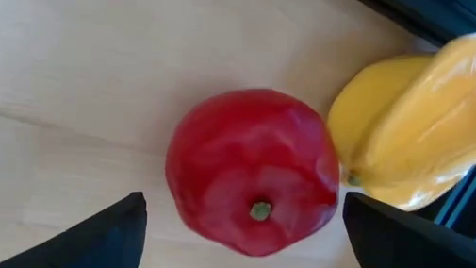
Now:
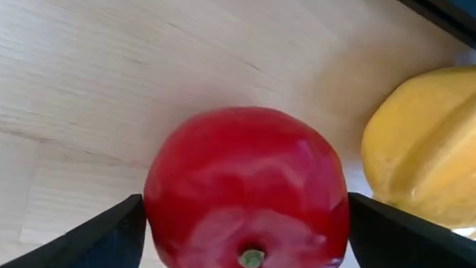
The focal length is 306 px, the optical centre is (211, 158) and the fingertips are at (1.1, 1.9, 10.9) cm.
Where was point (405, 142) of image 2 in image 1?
[363, 118]
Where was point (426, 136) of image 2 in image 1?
[379, 110]
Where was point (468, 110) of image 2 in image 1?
[410, 85]
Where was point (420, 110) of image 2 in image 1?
[376, 90]
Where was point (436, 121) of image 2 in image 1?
[388, 97]
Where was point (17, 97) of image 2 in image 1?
[21, 87]
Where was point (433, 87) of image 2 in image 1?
[388, 70]
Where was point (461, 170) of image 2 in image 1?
[406, 136]
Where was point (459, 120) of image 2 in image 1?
[403, 93]
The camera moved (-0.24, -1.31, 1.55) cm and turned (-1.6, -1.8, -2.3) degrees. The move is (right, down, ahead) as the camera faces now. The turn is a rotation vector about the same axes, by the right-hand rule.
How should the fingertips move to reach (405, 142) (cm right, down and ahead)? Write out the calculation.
In image 1: (363, 118)
Lens distortion: small
With the camera's turn undone = (363, 118) rotated by (1.6, 1.8, 2.3) degrees = (377, 115)
Disparity in x = 377 - 405 = -28 px
Pixels from centre = 377 - 211 = 166 px
Depth = (focal length * move right - pixels from centre * move ahead) / disparity = (306 * (-0.24) - 166 * 1.55) / (-28) = (-73.44 - 257.3) / (-28) = -330.74 / (-28) = 11.8 cm
Right of the camera = (x - centre x) * depth / focal length = (405 - 211) * 11.8 / 306 = 7.5 cm
Down from the camera = (y - centre y) * depth / focal length = (142 - 158) * 11.8 / 306 = -0.6 cm
Offset = (right, down, depth) - fingertips = (7.5, -0.6, 11.8) - (1.1, 1.9, 10.9) = (6.4, -2.5, 0.9) cm
Between the fingers? no
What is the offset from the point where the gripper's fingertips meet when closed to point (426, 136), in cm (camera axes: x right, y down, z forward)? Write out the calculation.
In image 1: (379, 110)
Lens distortion: small
With the camera's turn undone = (379, 110) rotated by (1.6, 1.8, 2.3) degrees = (395, 107)
Disparity in x = 395 - 426 = -31 px
Pixels from centre = 395 - 211 = 184 px
Depth = (focal length * move right - pixels from centre * move ahead) / disparity = (306 * (-0.24) - 184 * 1.55) / (-31) = (-73.44 - 285.2) / (-31) = -358.64 / (-31) = 11.6 cm
Right of the camera = (x - centre x) * depth / focal length = (426 - 211) * 11.6 / 306 = 8.2 cm
Down from the camera = (y - centre y) * depth / focal length = (136 - 158) * 11.6 / 306 = -0.8 cm
Offset = (right, down, depth) - fingertips = (8.2, -0.8, 11.6) - (1.1, 1.9, 10.9) = (7.1, -2.7, 0.7) cm
Between the fingers? no
